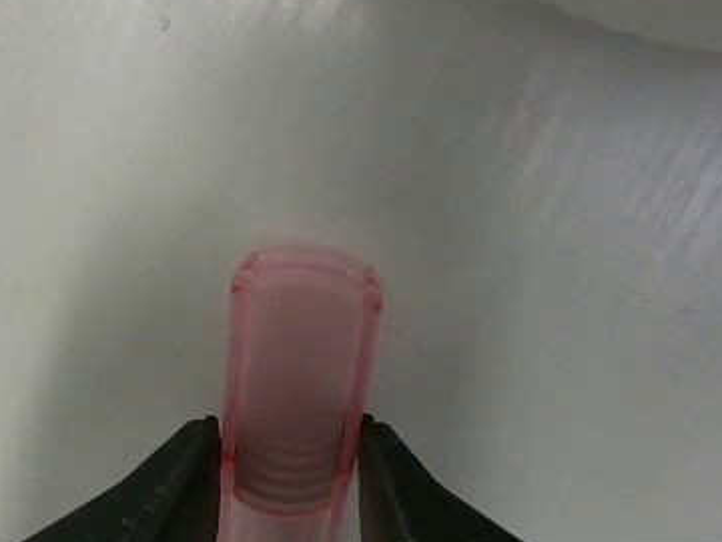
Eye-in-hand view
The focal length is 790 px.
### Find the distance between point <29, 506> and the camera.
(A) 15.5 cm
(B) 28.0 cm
(A) 15.5 cm

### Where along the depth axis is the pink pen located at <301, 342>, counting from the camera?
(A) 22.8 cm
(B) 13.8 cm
(B) 13.8 cm

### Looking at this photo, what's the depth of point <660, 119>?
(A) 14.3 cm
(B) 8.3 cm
(A) 14.3 cm

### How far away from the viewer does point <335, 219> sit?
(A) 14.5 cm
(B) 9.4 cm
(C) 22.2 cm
(A) 14.5 cm

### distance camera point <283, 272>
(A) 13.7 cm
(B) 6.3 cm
(A) 13.7 cm

